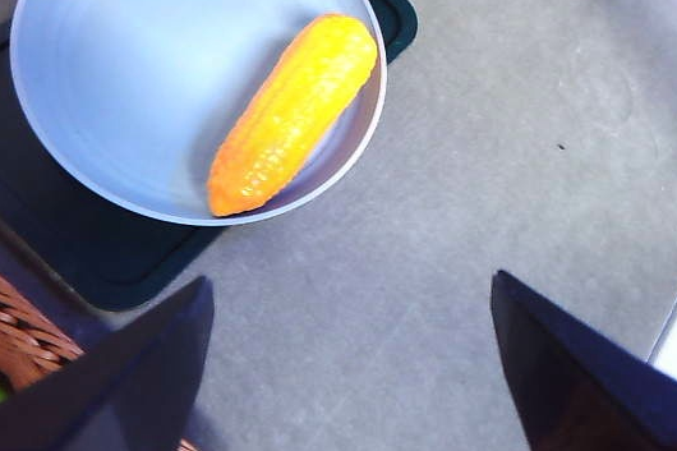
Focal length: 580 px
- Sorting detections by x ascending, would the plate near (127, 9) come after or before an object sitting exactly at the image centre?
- before
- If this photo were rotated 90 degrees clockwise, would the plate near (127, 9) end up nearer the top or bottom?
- top
